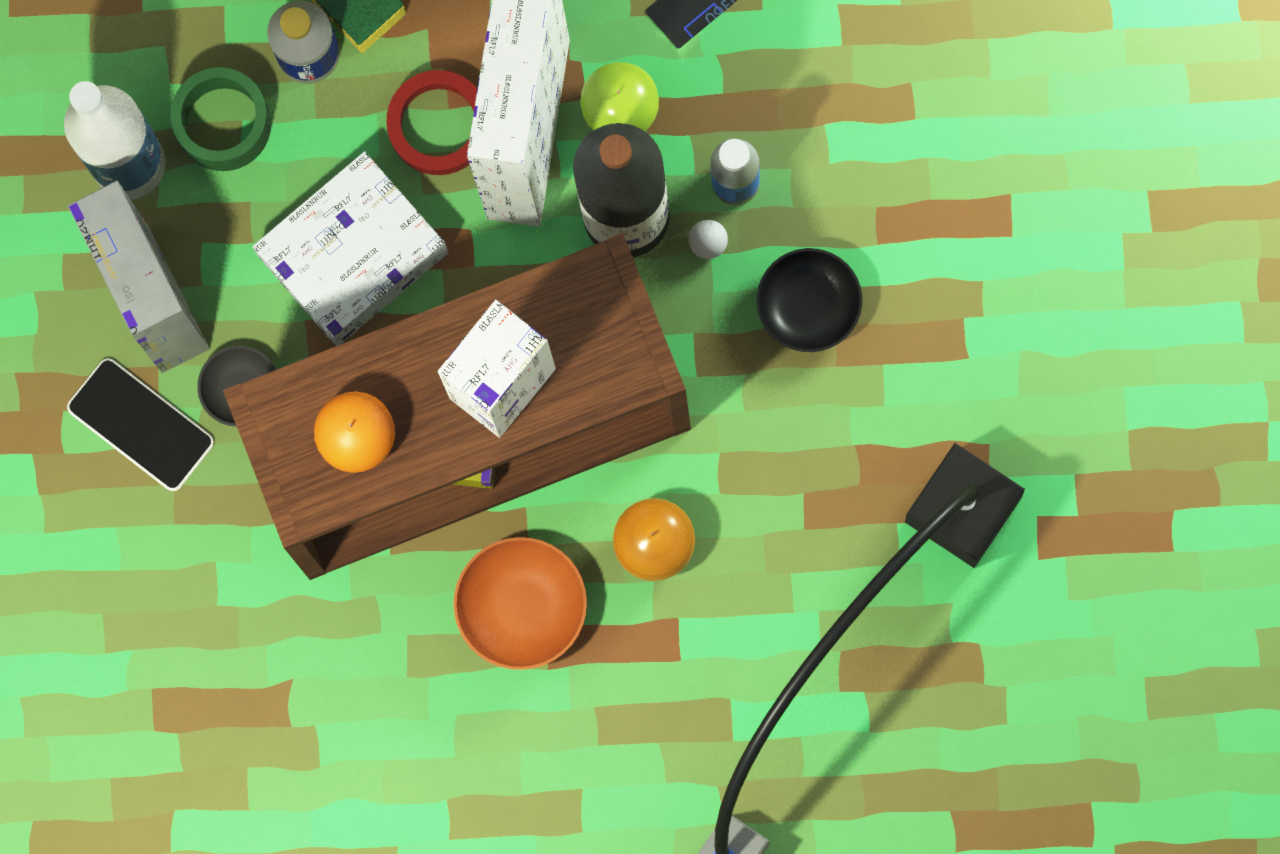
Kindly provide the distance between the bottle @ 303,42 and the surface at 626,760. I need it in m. approximately 0.79 m
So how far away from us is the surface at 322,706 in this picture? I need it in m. approximately 4.68 m
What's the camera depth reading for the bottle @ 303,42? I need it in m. approximately 4.68 m
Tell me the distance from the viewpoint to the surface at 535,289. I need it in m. approximately 4.49 m
